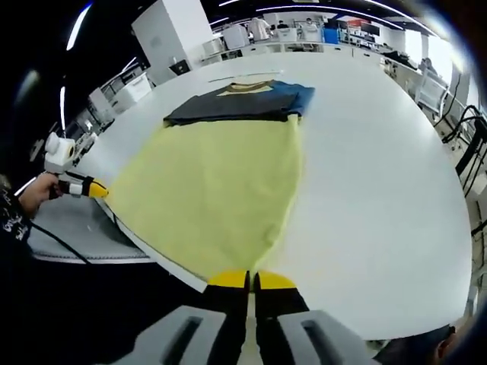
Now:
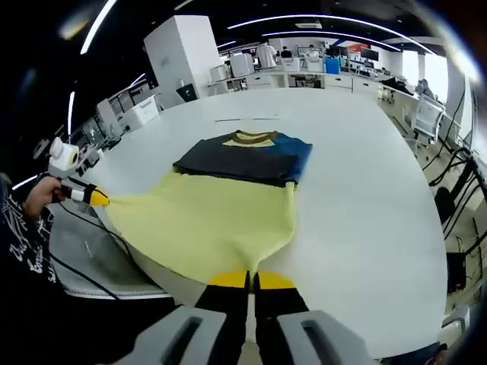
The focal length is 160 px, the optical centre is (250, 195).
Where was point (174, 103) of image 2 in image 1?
[167, 78]
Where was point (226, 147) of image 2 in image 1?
[220, 96]
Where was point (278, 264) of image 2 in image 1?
[286, 201]
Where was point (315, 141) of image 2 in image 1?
[317, 87]
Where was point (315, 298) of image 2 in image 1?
[341, 248]
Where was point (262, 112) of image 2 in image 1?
[259, 69]
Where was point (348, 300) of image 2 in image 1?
[383, 251]
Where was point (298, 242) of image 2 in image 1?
[310, 174]
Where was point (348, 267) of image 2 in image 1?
[377, 206]
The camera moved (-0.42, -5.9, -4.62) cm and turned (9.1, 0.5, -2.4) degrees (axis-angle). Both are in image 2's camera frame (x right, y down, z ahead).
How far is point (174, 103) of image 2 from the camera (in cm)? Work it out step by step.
In image 1: (167, 78)
Lens distortion: too large to triangulate
Depth ≈ 251.4 cm
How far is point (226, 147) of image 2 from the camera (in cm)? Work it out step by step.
In image 1: (220, 96)
Lens distortion: too large to triangulate
Depth ≈ 41.5 cm
